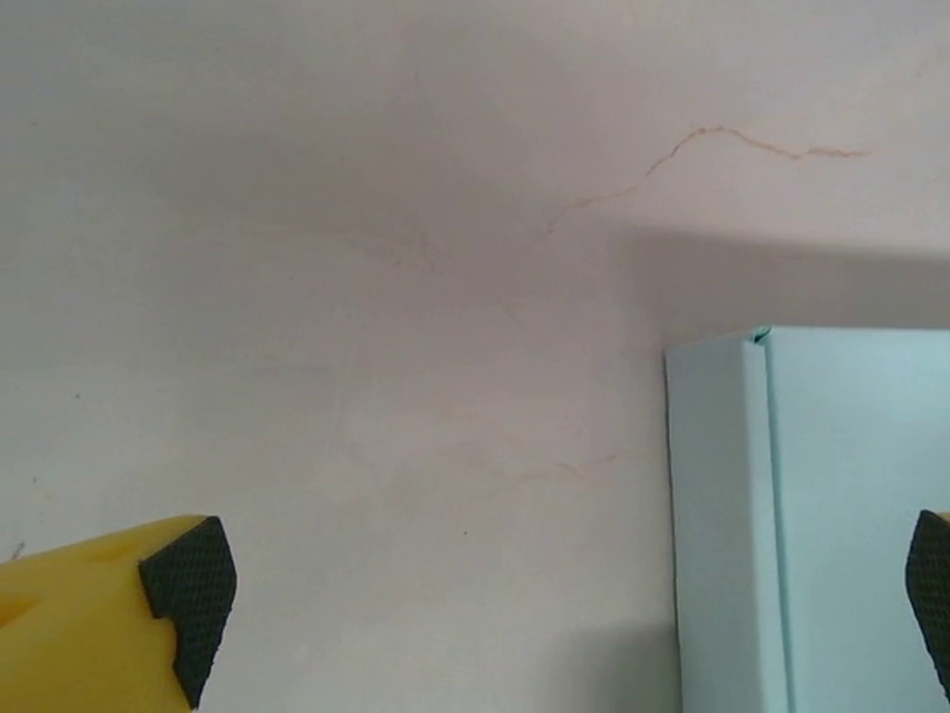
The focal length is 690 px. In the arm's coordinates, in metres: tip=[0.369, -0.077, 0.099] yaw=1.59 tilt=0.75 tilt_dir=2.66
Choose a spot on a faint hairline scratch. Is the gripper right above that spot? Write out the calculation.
Faint hairline scratch: at (703, 129)
Spot straight below the gripper: (431, 496)
Error right in the picture: about 0.082 m
Error up in the picture: about 0.108 m
Picture right, in the arm's axes = (cos(yaw), sin(yaw)) = (cos(1.59), sin(1.59)) = (-0.019, 1.000)
Picture up, in the arm's axes = (-sin(yaw), cos(yaw)) = (-1.000, -0.019)
Move = error right * picture right + error up * picture up = 0.082 * (-0.019, 1.000) + 0.108 * (-1.000, -0.019) = (-0.110, 0.080) m
Goal = tip + move = (0.369, -0.077) + (-0.110, 0.080) = (0.259, 0.003) m
Length of the move = sqrt((-0.110)^2 + 0.080^2) = 0.136 m
Lined up (within 0.02 m)? 0.136 >= 0.02, so no
